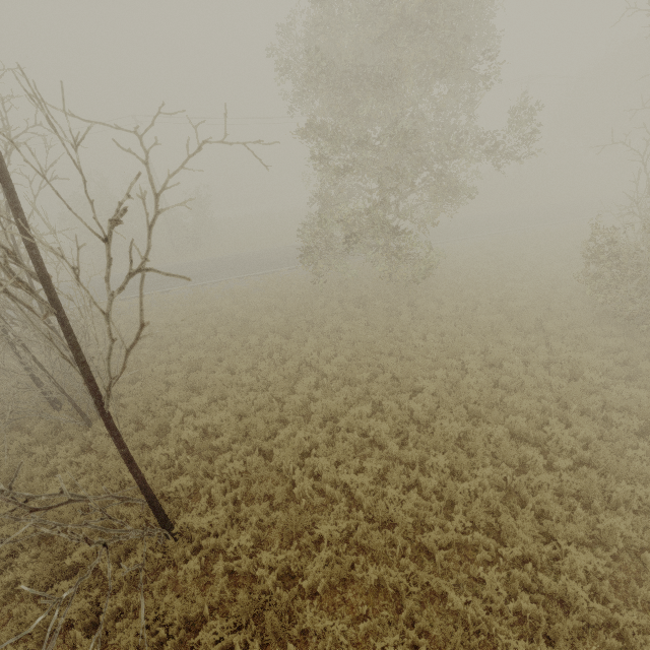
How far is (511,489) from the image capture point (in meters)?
7.42

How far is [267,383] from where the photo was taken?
38.8 feet

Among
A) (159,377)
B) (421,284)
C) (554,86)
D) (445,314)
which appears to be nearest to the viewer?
(159,377)

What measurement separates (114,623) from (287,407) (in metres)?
5.83

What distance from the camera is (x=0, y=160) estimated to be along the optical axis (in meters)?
4.31

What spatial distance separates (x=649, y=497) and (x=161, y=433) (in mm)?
11983

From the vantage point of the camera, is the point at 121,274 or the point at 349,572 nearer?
the point at 349,572

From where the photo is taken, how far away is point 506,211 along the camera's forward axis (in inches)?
1280

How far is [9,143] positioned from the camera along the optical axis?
6.97m

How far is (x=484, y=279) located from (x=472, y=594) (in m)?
15.1

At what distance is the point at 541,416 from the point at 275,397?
7.95 metres

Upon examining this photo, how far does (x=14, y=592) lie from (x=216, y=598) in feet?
14.4

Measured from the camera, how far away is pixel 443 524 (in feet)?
22.6

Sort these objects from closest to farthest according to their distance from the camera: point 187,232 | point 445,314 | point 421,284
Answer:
point 445,314 < point 421,284 < point 187,232

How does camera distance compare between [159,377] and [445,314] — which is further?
[445,314]

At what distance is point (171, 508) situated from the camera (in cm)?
764

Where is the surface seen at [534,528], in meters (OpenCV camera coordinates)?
(4.09, 3.97, 6.34)

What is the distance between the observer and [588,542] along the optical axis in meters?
6.23

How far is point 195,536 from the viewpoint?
6934 mm

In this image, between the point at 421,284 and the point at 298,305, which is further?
the point at 421,284
